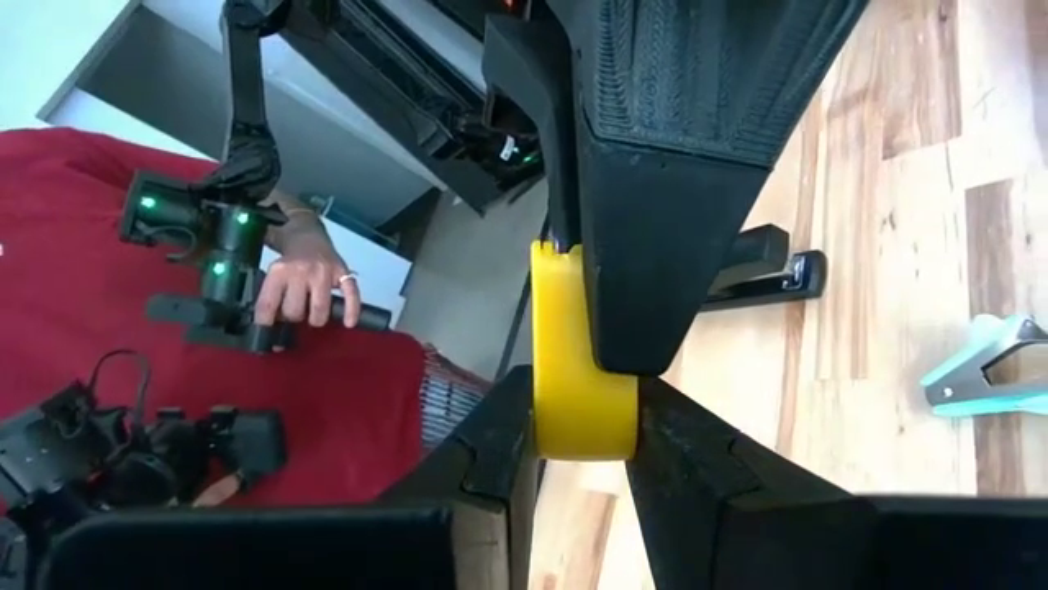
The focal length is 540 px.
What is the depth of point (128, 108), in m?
3.488
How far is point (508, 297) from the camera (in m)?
2.903
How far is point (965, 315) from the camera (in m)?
0.278
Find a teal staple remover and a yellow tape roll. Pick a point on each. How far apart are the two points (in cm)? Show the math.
Teal staple remover: pixel (962, 394), depth ~ 25.3 cm
Yellow tape roll: pixel (583, 395), depth ~ 9.2 cm
Difference across the image ~ 19.9 cm
Depth difference = 25.3 - 9.2 = 16.1 cm
Total distance = sqrt(difference across the image**2 + depth difference**2) = sqrt(19.9**2 + 16.1**2) = 25.6 cm
